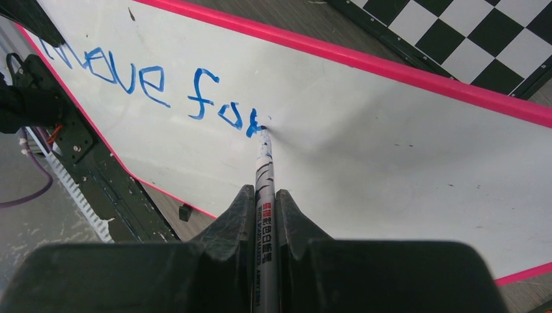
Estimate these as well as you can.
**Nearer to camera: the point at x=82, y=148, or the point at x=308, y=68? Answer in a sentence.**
Of the point at x=82, y=148 and the point at x=308, y=68, the one in front from the camera's view is the point at x=308, y=68.

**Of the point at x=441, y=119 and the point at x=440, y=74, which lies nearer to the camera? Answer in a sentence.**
Measured from the camera, the closer of the point at x=441, y=119 and the point at x=440, y=74 is the point at x=441, y=119.

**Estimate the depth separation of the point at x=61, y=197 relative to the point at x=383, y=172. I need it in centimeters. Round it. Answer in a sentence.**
The additional distance from the camera to the point at x=61, y=197, beyond the point at x=383, y=172, is 33 cm.

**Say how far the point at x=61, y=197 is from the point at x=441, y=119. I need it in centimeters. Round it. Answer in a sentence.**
The 3D distance between the point at x=61, y=197 and the point at x=441, y=119 comes to 60 cm.

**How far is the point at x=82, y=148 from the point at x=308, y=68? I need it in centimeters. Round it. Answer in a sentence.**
As the crow flies, the point at x=82, y=148 to the point at x=308, y=68 is 47 cm.

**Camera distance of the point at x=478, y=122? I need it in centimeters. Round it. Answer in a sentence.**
The point at x=478, y=122 lies at roughly 12 cm from the camera.

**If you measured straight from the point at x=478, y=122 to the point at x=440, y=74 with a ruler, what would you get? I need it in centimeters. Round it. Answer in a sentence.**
Taking depth into account, the point at x=478, y=122 and the point at x=440, y=74 are 22 cm apart.

